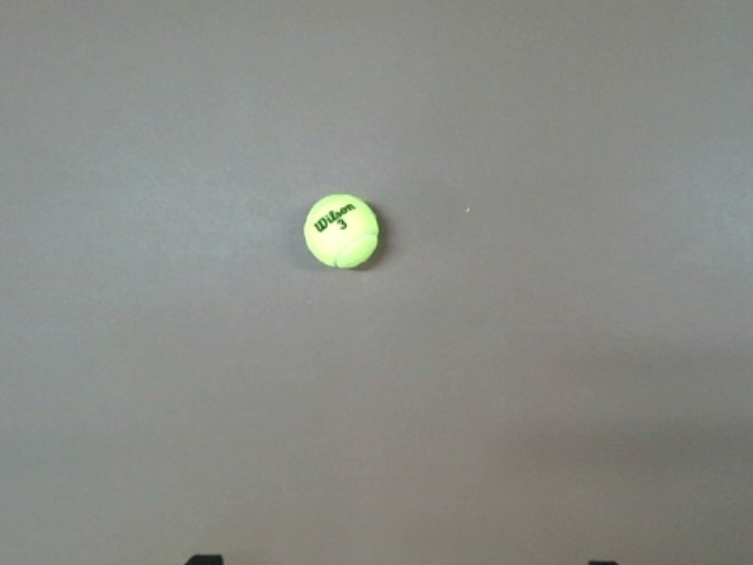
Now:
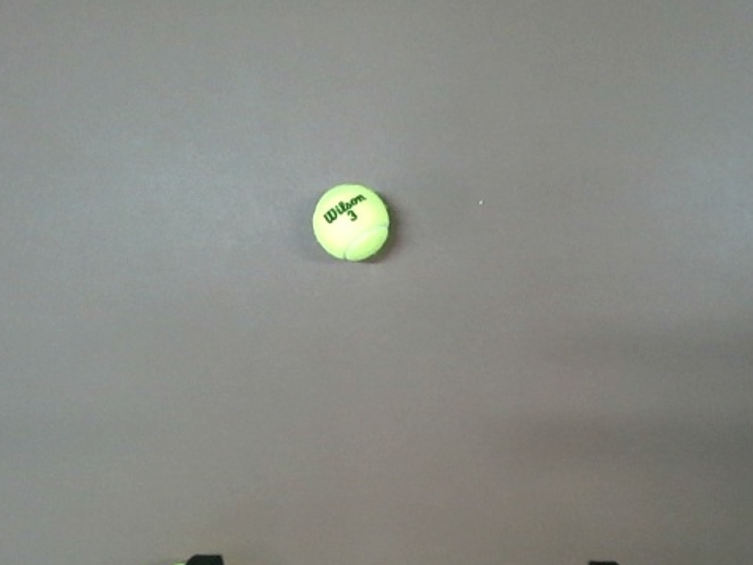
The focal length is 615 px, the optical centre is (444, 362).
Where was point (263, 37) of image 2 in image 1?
[254, 53]
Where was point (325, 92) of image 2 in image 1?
[314, 105]
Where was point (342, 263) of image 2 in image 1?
[333, 271]
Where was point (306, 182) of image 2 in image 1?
[297, 193]
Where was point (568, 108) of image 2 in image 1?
[552, 117]
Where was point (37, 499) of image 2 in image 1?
[37, 507]
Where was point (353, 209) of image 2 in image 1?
[343, 218]
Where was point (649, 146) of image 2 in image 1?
[631, 152]
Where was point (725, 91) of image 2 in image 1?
[704, 97]
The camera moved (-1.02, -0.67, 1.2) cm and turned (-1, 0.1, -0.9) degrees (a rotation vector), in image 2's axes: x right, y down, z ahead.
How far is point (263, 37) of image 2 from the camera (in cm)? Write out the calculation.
Match in image 1: (254, 53)
Lens distortion: small
Corrected for the turn = (254, 53) rotated by (1, -0.1, 0.9) degrees = (256, 36)
Shift in x = 256 − 263 = -7 px, too small to triangulate
Depth by eye ≈ 56.9 cm
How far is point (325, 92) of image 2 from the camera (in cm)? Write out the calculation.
Match in image 1: (314, 105)
Lens distortion: small
Corrected for the turn = (314, 105) rotated by (1, -0.1, 0.9) degrees = (316, 90)
Shift in x = 316 − 325 = -9 px, too small to triangulate
Depth by eye ≈ 57.6 cm
